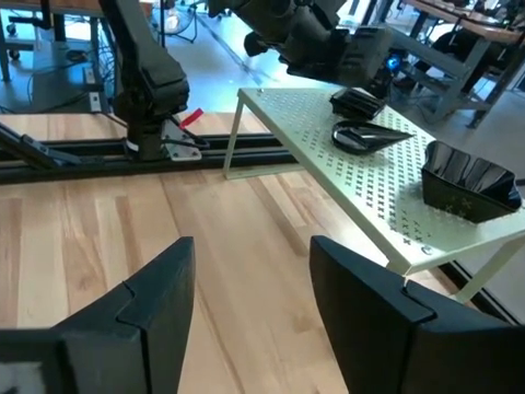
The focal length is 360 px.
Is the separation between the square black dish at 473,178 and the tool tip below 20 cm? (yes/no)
no

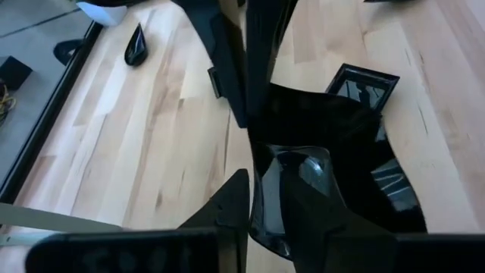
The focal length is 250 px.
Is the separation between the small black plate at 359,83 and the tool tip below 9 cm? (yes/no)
no

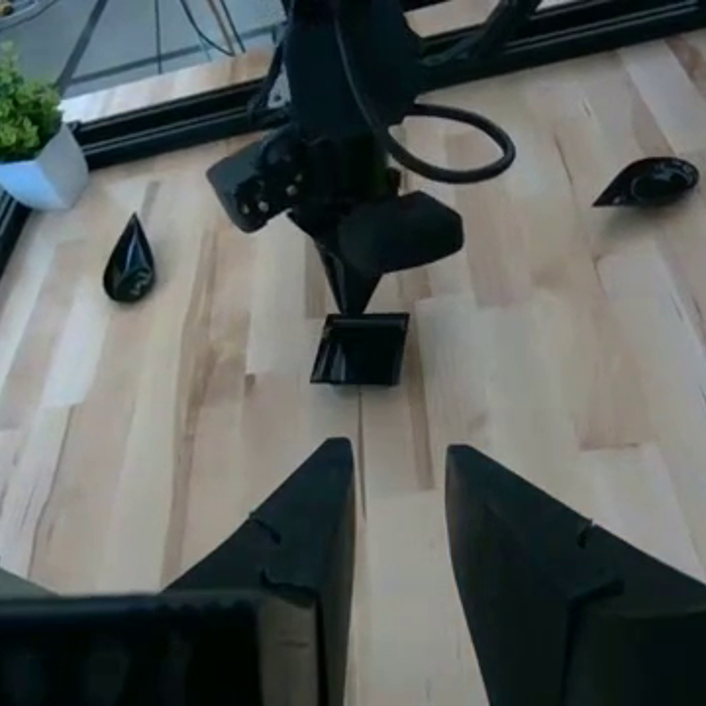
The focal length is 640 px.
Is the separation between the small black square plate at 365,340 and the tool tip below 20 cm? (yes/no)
no

